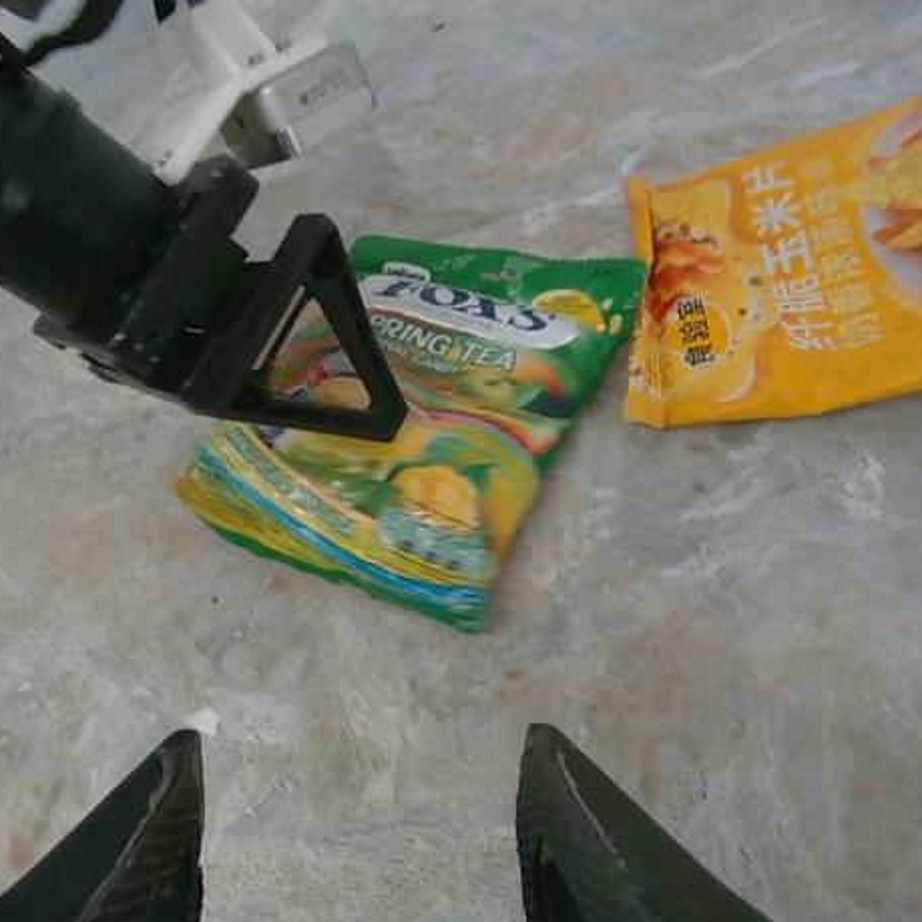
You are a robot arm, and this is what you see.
Q1. Please report the distance between the fingertips and the green packet at (497, 340).
A1. 23.1 centimeters

Q2. How far is it from the fingertips to the orange packet at (814, 262)?
A2. 28.2 centimeters

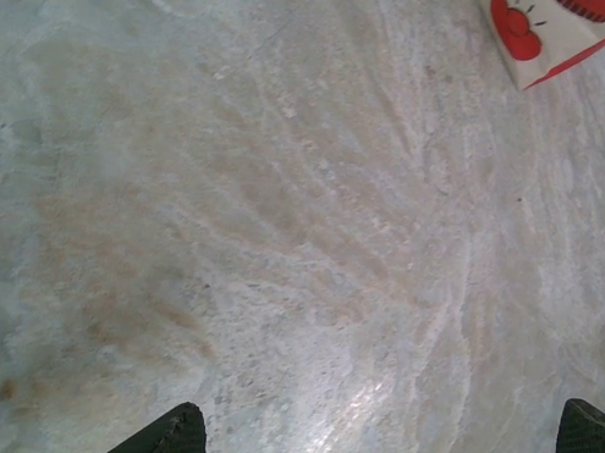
Q3. Please report the distance between the fingertips and the bag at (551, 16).
A3. 24.3 centimeters

